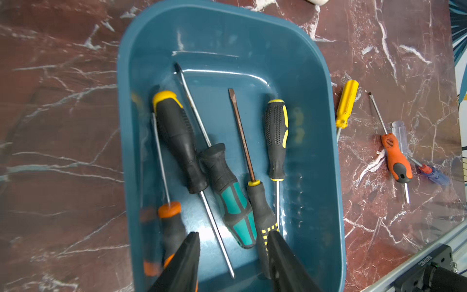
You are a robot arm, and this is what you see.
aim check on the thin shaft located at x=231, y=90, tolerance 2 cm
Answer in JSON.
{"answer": false}
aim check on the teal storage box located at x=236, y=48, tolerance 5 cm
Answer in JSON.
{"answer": false}
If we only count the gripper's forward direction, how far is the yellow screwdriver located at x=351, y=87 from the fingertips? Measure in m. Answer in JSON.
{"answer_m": 0.184}
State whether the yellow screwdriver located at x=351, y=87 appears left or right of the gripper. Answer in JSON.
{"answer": "right"}
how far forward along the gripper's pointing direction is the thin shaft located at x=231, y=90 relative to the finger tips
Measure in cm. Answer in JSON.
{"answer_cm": 12.0}
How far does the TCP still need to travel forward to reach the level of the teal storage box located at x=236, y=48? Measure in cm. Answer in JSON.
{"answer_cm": 10.7}
